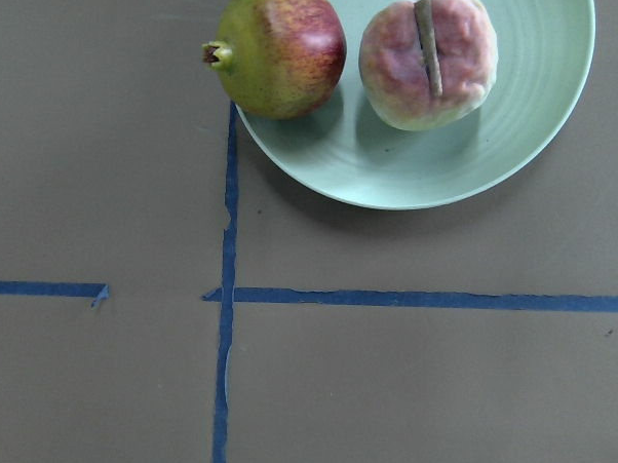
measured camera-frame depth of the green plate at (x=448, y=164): 12.0in
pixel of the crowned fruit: (x=283, y=52)
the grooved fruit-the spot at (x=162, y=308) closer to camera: the grooved fruit
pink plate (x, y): not in the image
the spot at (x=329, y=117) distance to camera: 12.8in
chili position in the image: not in the image
